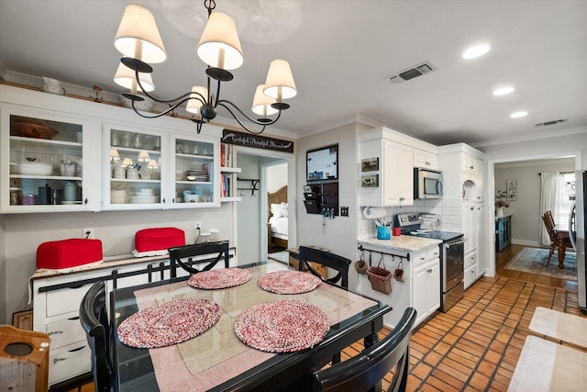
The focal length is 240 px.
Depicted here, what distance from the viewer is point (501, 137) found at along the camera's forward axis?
4.20m

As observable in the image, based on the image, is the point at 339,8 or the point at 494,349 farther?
the point at 494,349

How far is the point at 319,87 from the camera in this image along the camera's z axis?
2283mm

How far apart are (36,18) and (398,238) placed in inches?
149

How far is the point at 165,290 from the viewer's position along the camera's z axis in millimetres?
1491

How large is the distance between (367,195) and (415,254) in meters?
0.90

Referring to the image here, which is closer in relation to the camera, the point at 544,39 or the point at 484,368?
the point at 544,39

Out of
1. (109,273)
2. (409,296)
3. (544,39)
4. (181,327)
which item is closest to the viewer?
(181,327)

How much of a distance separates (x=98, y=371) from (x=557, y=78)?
363cm

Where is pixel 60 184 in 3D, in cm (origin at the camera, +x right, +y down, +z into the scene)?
(-194, -9, 200)

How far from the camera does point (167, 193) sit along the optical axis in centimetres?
246

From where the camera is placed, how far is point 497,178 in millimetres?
7250

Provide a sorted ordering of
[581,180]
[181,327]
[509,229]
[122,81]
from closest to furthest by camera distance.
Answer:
[181,327] → [122,81] → [581,180] → [509,229]

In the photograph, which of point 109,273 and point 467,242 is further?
point 467,242

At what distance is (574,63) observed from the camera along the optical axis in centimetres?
186

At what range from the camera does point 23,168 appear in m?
1.85

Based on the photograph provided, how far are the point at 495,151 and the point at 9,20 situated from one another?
242 inches

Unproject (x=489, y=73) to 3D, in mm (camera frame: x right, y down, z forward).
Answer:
(1644, -1024, 2014)

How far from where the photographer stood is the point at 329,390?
56 cm

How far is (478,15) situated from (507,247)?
756cm

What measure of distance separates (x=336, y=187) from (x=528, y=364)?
2.51 meters

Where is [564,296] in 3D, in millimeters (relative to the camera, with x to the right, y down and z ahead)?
(3857, 1436, 3414)

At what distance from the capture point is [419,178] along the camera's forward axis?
11.1 ft
